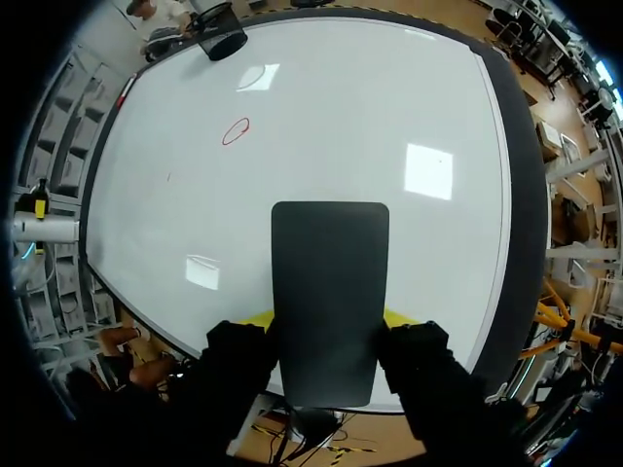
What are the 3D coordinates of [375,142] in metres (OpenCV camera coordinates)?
(0.053, -0.094, 0.192)

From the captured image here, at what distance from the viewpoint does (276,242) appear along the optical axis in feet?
0.268

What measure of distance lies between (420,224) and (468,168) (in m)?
0.093

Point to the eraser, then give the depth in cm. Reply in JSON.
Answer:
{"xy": [330, 293], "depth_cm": 8.1}

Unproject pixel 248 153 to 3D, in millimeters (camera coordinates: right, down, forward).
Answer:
(-85, -92, 210)

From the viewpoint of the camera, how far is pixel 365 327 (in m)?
0.082

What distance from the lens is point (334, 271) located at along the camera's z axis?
0.267 ft

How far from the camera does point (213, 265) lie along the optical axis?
0.210 m

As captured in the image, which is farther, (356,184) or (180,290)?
(180,290)

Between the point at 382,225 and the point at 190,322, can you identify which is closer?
the point at 382,225

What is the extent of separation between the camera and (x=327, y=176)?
0.197 m

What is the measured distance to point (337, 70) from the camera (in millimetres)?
202

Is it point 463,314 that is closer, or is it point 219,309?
point 463,314

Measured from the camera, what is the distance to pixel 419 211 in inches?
7.27

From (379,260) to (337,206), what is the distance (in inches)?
1.08

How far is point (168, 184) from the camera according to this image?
8.87 inches

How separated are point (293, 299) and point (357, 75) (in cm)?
26.0
